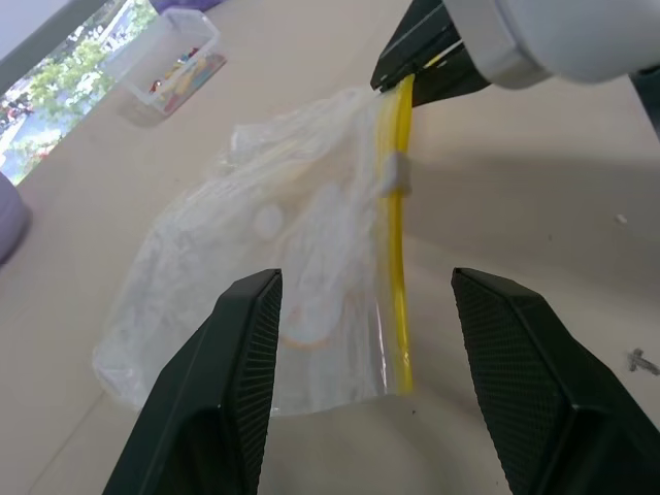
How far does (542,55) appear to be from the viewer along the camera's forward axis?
0.240 feet

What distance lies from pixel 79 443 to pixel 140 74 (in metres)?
0.377

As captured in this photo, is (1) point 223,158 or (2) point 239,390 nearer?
(2) point 239,390

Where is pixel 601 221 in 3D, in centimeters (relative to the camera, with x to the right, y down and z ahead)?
(9.8, -1.0, 14.7)

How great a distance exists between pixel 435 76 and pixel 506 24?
0.059 meters

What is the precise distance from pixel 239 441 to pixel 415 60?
0.388 ft

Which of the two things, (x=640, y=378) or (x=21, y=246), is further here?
(x=21, y=246)

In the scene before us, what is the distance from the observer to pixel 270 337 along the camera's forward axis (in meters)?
0.085

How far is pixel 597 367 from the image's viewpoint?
0.063 meters

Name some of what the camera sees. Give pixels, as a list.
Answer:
- clear plastic bag (320, 258)

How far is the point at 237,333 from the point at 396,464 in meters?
0.085

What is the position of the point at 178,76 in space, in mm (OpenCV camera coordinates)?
(-146, -165, 389)

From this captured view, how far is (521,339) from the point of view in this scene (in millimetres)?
69

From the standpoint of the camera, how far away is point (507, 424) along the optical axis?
7.5 cm

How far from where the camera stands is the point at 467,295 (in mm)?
97

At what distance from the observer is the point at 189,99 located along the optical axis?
0.395m

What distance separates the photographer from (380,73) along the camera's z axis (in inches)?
5.51

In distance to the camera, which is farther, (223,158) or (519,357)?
(223,158)
